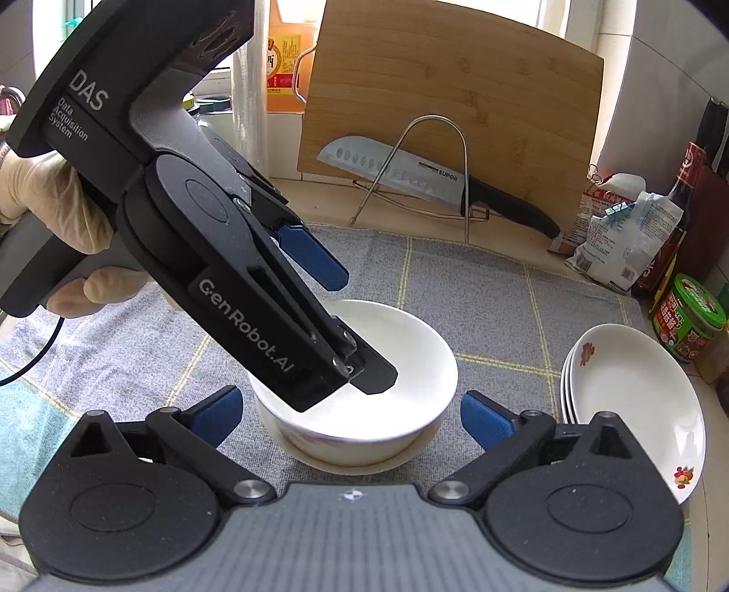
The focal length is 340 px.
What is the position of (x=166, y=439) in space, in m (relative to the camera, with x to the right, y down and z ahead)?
(-0.045, 0.031, 0.068)

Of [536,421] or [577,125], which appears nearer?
[536,421]

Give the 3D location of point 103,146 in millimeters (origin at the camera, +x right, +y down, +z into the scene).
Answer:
(-70, -47, 68)

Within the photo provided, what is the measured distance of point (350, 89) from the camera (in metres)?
0.335

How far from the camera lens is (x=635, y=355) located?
0.807ft

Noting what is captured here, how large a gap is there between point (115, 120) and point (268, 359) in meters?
0.082

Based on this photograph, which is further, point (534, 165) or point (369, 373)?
point (534, 165)

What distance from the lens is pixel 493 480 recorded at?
57 mm

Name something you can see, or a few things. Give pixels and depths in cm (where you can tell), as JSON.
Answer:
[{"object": "white bowl", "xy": [410, 355]}, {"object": "cleaver", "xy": [392, 169], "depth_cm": 36.4}]

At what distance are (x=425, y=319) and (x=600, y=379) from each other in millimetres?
179

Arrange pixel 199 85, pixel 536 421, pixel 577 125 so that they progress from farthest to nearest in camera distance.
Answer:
pixel 199 85 > pixel 577 125 > pixel 536 421

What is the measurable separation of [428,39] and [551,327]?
353mm

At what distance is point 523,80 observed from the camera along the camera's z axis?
0.953 ft

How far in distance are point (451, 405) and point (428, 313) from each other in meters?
0.096

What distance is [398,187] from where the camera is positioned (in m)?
0.377

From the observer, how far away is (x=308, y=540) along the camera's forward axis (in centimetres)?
4.4

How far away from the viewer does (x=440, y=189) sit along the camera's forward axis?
0.364m

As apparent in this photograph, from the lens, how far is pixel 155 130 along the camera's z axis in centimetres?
8.2
